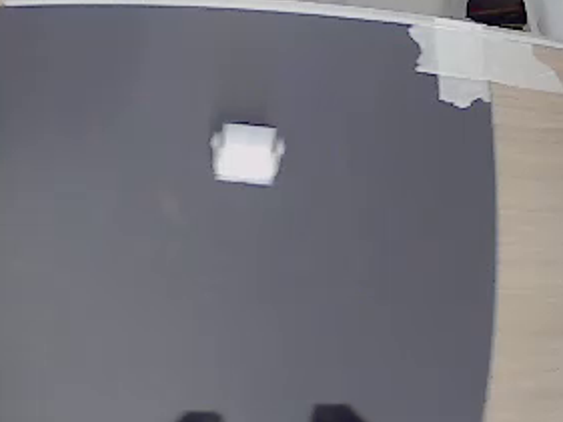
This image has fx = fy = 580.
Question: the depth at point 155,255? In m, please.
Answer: about 0.250 m

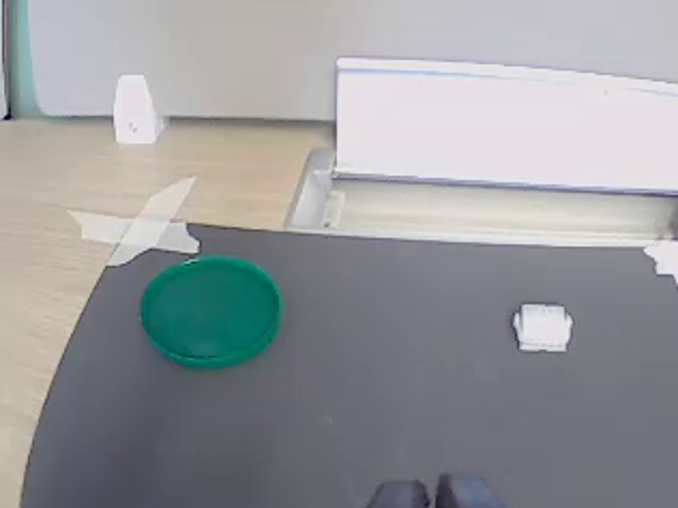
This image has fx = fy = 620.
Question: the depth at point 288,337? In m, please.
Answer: about 0.319 m

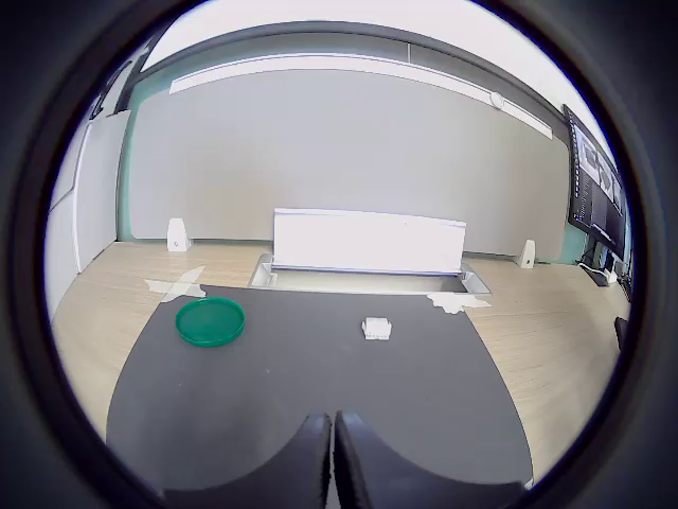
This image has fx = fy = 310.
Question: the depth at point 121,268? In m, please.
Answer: about 0.375 m

